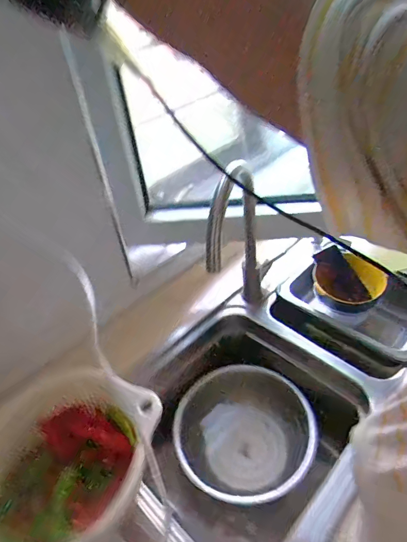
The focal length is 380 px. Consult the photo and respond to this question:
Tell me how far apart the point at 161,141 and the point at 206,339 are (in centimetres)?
46.1

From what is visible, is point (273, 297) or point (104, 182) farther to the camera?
point (273, 297)

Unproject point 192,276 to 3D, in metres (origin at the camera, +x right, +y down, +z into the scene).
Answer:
(-0.023, 0.012, 0.827)

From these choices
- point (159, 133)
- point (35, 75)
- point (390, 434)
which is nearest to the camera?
point (390, 434)

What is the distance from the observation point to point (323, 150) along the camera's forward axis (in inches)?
9.12

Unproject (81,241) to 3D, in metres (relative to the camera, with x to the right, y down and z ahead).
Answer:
(-0.235, -0.056, 0.744)

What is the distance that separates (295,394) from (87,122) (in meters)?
0.636

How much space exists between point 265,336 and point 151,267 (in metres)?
0.281

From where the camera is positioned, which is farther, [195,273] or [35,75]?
[195,273]

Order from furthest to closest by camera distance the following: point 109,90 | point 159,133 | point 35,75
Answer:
point 159,133, point 109,90, point 35,75

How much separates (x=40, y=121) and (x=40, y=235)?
21.1 cm

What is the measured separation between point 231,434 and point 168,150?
2.083 feet

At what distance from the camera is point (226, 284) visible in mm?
842

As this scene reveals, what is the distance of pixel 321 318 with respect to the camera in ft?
2.599

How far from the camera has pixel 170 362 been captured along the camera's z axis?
82.8 cm

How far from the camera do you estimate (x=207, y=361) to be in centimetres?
83.0

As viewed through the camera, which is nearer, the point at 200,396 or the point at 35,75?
the point at 35,75

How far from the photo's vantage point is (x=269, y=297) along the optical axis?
837mm

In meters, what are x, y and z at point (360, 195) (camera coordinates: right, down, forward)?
(0.106, -0.051, 0.253)

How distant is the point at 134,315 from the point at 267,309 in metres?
0.284

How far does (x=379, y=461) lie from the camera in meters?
0.273

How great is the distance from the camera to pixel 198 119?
748 millimetres

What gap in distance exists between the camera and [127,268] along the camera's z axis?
78.6cm
